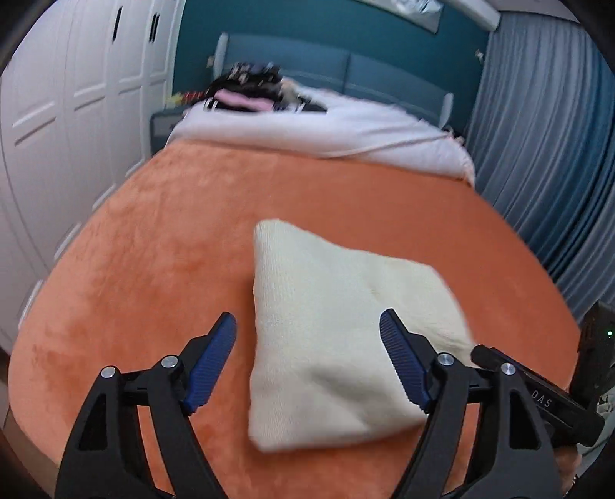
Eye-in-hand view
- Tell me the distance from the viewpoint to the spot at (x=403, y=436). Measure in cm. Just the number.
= 22.4
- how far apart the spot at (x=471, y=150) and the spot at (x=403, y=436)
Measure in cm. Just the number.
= 241.8
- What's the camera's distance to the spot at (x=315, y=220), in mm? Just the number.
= 556
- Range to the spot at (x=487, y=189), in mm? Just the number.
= 1537
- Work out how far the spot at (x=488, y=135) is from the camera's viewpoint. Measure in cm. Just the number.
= 146.7
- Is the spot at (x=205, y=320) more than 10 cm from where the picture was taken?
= yes
